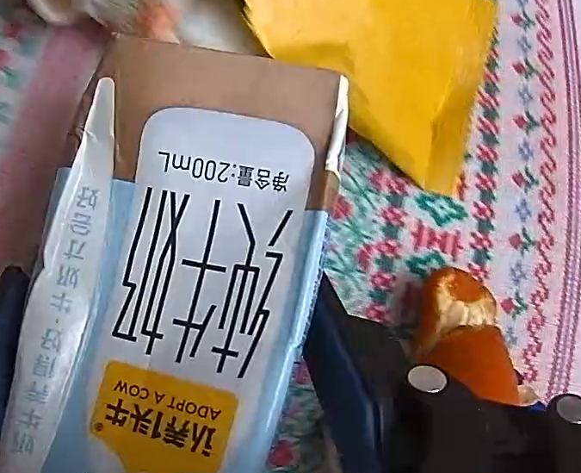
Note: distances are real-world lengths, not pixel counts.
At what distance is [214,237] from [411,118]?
7.7 cm

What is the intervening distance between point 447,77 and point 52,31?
12.1cm

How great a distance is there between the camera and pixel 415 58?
0.139 metres

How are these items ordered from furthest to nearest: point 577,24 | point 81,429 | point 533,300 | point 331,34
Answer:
point 577,24
point 533,300
point 331,34
point 81,429

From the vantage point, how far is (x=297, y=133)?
3.85 inches

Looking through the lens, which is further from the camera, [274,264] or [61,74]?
[61,74]

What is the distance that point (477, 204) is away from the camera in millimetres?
154

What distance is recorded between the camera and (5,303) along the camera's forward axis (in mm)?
90

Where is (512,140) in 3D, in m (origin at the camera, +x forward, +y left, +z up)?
(0.160, -0.073, 0.028)

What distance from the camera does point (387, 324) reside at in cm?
14.3

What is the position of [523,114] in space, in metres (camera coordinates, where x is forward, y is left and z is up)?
(0.162, -0.080, 0.036)

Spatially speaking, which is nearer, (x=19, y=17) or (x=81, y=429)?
(x=81, y=429)

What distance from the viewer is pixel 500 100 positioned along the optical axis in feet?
0.531

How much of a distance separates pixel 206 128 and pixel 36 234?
0.064m

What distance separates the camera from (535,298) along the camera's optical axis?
0.495 feet

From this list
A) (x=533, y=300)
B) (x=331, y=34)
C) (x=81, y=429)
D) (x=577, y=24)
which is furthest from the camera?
(x=577, y=24)

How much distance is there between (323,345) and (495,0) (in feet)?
0.462

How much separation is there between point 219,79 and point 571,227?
0.125 meters

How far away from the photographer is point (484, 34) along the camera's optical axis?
15.8cm

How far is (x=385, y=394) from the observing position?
84 millimetres

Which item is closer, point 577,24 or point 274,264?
point 274,264

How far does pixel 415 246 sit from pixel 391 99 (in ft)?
0.135

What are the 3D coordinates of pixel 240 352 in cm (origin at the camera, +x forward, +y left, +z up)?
(8.9, 0.8, -2.0)
